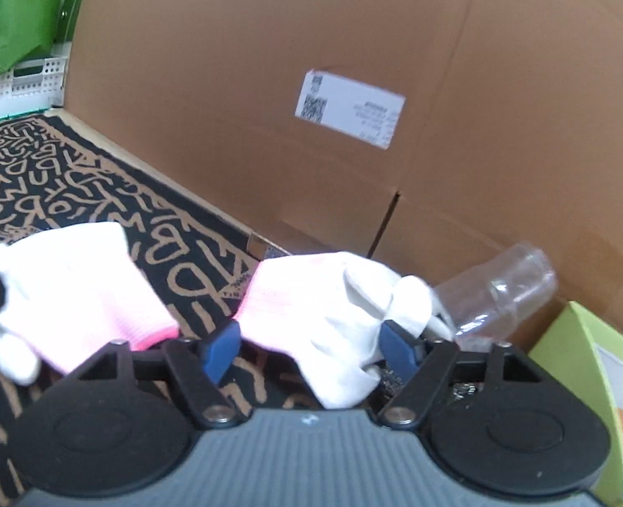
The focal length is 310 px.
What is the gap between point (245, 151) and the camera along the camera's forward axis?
26.3 centimetres

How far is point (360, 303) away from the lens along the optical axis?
164mm

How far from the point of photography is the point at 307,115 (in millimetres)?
225

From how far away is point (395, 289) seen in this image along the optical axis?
6.67 inches

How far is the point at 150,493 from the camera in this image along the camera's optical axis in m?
0.032

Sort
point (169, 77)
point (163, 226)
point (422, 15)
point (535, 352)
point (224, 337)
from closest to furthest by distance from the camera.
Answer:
1. point (224, 337)
2. point (422, 15)
3. point (535, 352)
4. point (163, 226)
5. point (169, 77)

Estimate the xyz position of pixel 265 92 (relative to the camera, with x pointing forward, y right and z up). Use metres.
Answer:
(0.233, -0.039, 0.135)

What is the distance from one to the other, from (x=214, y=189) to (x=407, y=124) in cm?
19.4

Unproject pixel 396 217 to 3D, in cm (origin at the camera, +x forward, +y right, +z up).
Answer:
(22.6, 6.4, 2.7)

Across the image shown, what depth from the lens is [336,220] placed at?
24.9cm

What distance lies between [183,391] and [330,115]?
0.211 metres

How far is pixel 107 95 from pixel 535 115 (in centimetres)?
49.8

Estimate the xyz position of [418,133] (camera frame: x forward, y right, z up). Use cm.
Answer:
(19.4, 7.5, 8.3)

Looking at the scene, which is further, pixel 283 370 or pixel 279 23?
pixel 279 23

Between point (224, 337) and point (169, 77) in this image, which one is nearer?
point (224, 337)

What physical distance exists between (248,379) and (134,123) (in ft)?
1.124

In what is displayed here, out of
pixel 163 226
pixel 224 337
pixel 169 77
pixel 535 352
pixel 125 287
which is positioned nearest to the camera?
pixel 224 337

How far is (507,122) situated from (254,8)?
226 millimetres

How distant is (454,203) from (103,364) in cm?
22.0

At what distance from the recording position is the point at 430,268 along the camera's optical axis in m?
0.228

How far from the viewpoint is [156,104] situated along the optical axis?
11.48 inches

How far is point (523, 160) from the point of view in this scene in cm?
16.7

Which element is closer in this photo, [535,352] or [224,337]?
[224,337]
